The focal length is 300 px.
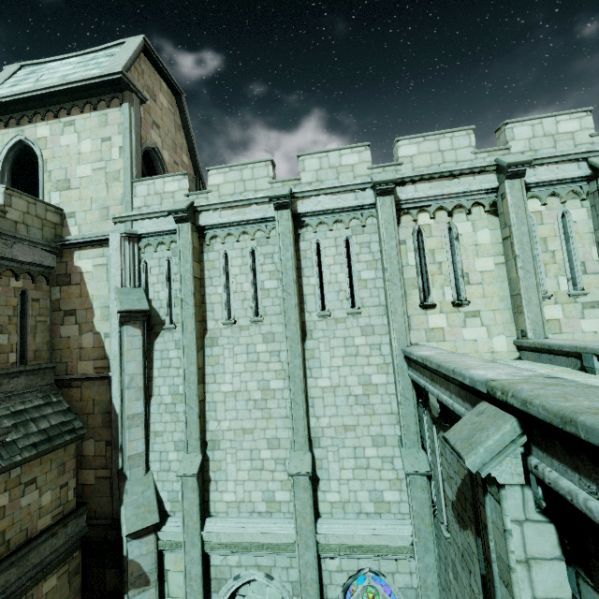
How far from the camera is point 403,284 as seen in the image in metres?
9.44

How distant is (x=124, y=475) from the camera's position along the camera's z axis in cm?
934

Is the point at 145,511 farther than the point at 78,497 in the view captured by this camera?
No

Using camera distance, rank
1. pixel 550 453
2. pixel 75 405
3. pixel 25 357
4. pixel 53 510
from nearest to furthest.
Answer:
pixel 550 453 → pixel 53 510 → pixel 25 357 → pixel 75 405

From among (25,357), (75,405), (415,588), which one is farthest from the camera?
(75,405)

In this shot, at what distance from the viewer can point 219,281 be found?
10.3 meters

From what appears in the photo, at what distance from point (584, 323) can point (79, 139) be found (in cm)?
1812

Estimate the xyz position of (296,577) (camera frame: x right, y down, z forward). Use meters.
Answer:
(-0.09, 8.04, 8.68)

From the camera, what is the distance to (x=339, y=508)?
28.7 feet

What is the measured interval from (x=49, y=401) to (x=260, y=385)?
22.9 ft

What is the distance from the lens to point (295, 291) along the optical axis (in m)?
9.30

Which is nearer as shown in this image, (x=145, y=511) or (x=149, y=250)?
(x=145, y=511)

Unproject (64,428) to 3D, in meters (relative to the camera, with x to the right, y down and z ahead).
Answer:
(-7.48, 4.09, 9.52)

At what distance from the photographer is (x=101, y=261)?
10.8 metres

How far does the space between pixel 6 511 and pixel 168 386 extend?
15.5ft

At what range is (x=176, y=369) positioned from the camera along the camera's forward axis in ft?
33.4

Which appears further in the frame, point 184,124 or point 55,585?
point 184,124

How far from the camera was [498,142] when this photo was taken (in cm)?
961

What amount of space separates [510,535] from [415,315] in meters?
6.67

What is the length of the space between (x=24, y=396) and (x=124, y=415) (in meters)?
3.04

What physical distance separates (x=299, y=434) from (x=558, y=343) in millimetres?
7030

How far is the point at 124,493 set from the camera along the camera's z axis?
29.6 ft

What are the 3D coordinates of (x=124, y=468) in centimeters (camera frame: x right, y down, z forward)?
(-547, 530, 939)
